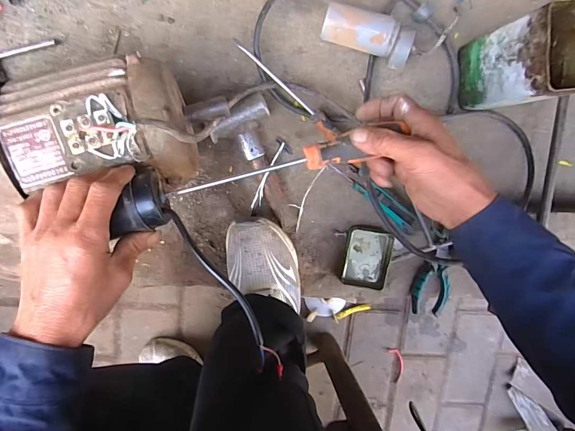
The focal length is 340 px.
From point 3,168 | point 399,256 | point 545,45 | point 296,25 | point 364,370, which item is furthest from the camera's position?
point 364,370

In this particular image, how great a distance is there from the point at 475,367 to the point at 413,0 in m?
0.84

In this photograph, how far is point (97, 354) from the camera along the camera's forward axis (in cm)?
72.0

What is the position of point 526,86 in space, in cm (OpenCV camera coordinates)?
(28.4, -15.4, 41.7)

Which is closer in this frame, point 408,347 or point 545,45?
point 545,45

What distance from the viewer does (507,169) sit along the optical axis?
1.878 feet

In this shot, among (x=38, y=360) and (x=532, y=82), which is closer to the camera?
(x=38, y=360)

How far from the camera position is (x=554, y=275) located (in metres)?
0.29

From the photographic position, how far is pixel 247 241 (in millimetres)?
479

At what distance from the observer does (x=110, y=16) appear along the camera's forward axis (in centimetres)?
45.8

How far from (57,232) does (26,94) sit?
168 mm

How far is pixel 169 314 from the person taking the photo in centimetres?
74.4

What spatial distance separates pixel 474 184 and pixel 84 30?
52.1cm

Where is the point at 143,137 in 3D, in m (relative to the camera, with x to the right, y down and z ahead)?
(-0.146, -0.079, 0.339)

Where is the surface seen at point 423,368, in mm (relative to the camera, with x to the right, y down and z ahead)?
(321, 362, 851)

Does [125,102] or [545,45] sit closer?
[125,102]

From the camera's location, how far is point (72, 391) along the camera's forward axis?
0.886 ft

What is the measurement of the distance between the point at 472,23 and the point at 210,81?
414 millimetres

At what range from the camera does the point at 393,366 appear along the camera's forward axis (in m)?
0.84

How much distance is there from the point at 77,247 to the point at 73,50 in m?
0.34

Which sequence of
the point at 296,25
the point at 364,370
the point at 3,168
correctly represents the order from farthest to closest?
the point at 364,370 > the point at 296,25 > the point at 3,168

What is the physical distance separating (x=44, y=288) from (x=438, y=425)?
96.6cm

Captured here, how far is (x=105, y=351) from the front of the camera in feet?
2.39
